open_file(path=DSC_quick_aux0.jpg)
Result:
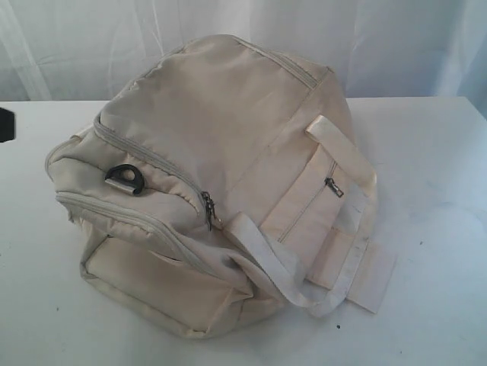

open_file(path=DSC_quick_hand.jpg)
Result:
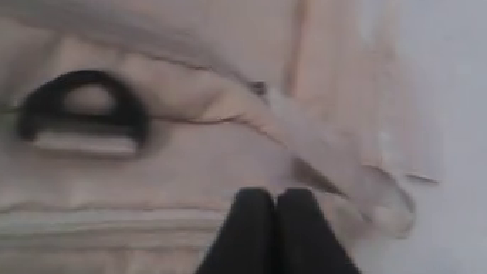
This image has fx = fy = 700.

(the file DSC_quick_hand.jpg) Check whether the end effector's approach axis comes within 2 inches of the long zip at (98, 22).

no

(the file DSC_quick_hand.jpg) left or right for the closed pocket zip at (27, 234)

left

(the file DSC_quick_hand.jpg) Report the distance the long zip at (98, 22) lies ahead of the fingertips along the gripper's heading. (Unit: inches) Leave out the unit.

6.5

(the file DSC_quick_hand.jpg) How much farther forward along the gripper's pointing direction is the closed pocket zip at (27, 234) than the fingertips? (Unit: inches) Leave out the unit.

4.5

